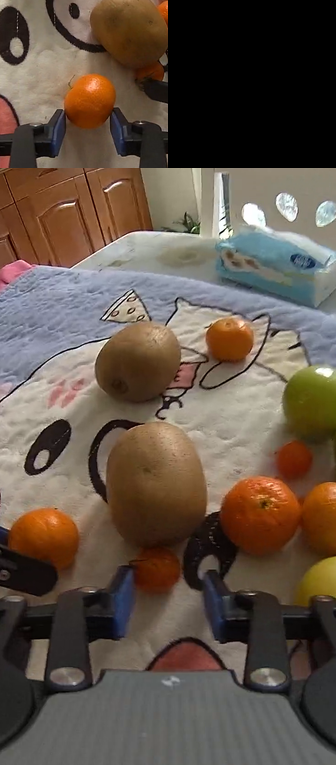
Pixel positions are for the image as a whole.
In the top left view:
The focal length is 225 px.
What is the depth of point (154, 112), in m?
0.193
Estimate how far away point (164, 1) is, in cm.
20.7
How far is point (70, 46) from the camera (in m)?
0.182
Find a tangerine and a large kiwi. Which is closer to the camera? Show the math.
Tangerine: at (90, 101), depth ≈ 13.8 cm
Large kiwi: at (129, 27), depth ≈ 15.9 cm
Depths: 13.8 < 15.9
Answer: tangerine
